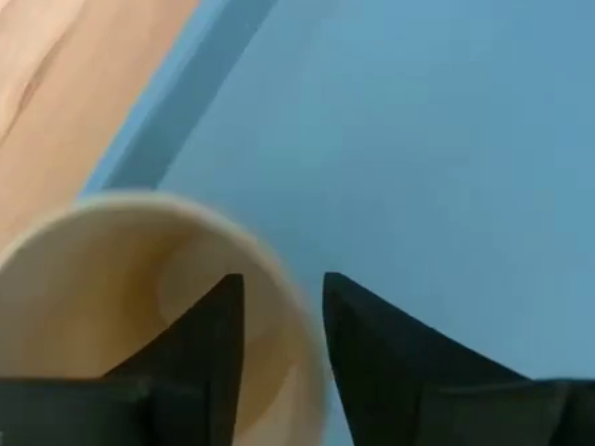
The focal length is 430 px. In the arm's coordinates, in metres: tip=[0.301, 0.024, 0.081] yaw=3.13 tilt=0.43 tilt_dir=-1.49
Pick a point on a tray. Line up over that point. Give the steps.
Tray: pixel (409, 120)
Going straight down, the gripper lands at: (270, 277)
Error right in the image ≈ 0.063 m
Error up in the image ≈ 0.071 m
Image right, in the arm's axes = (cos(yaw), sin(yaw)) = (cos(3.13), sin(3.13)) = (-1.000, 0.012)
Image up, in the arm's axes = (-sin(yaw), cos(yaw)) = (-0.012, -1.000)
Move = error right × image right + error up × image up = 0.063 × (-1.000, 0.012) + 0.071 × (-0.012, -1.000) = (-0.064, -0.070) m
New position = tip + move = (0.301, 0.024) + (-0.064, -0.070) = (0.237, -0.046) m
Length of the move = √((-0.064)² + (-0.070)²) = 0.095 m
Lined up before moving (within 0.02 m)? 0.095 ≥ 0.02, so no
